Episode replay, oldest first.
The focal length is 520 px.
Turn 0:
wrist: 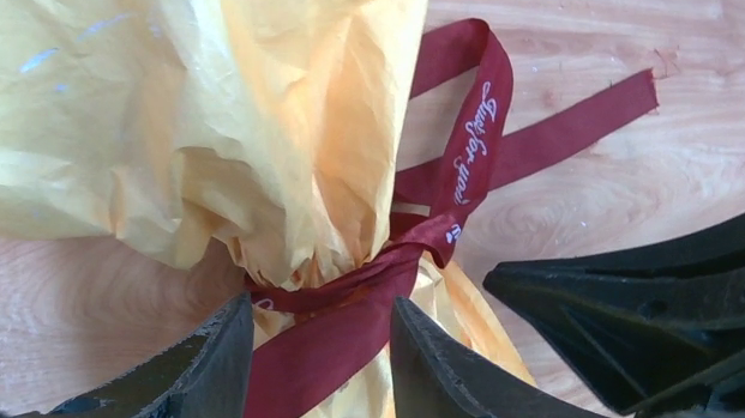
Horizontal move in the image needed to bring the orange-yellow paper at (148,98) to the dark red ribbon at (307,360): right.
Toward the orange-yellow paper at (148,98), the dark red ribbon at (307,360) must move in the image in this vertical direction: up.
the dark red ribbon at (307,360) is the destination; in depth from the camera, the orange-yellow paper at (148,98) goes farther
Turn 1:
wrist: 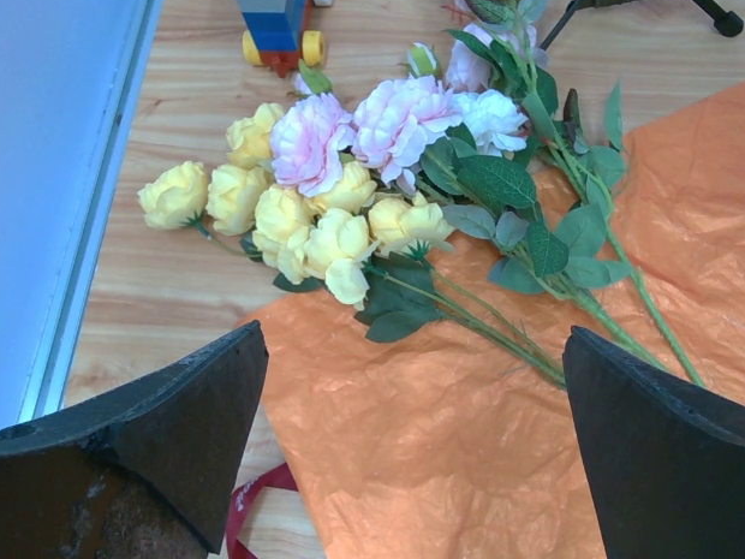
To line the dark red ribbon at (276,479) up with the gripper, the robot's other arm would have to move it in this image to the right.
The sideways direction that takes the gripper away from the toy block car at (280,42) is right.
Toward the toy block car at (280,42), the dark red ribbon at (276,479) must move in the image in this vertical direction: up.
